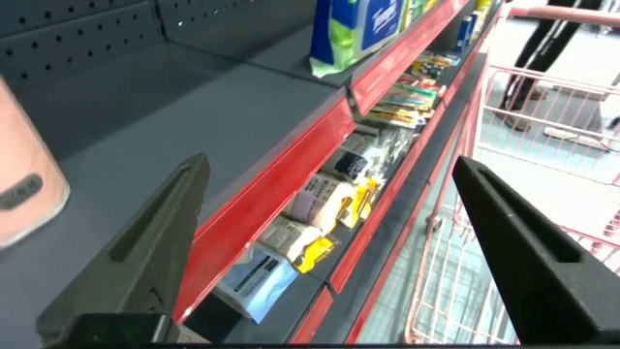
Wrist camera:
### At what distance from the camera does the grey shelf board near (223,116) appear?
The depth is 31.6 cm.

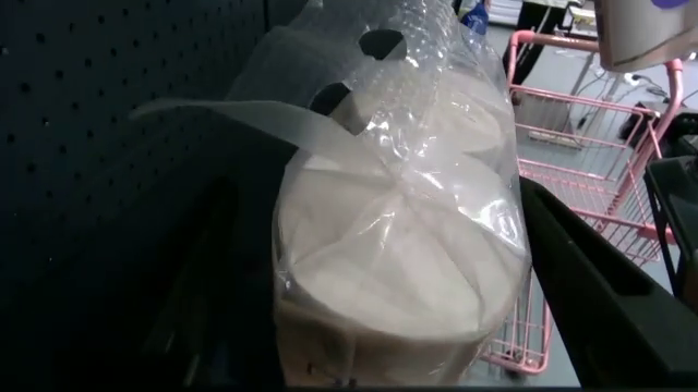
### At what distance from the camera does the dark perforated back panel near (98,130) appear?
The depth is 31.7 cm.

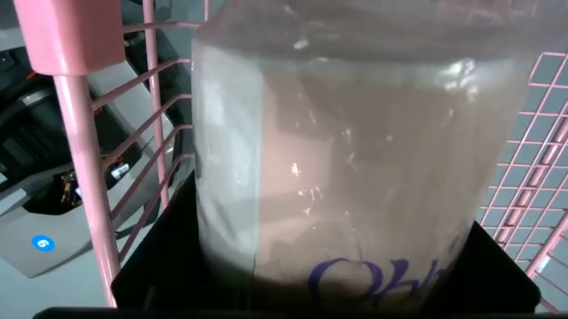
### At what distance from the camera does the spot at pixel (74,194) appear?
The depth is 67.0 cm.

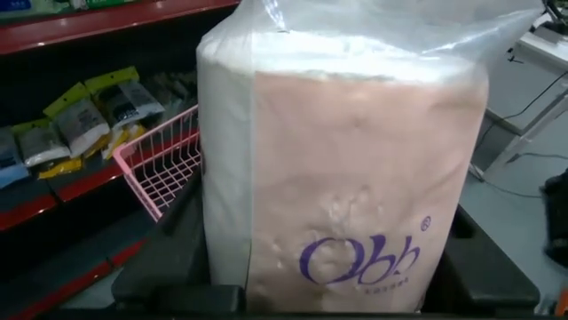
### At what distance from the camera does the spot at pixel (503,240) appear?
The depth is 147.9 cm.

